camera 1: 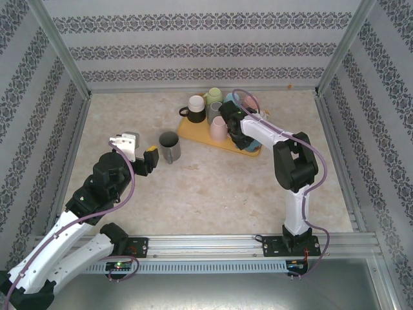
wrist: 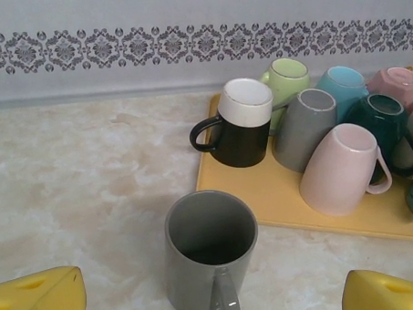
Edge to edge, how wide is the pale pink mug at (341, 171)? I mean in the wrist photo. approximately 11.4 centimeters
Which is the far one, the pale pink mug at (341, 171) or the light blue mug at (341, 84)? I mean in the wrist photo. the light blue mug
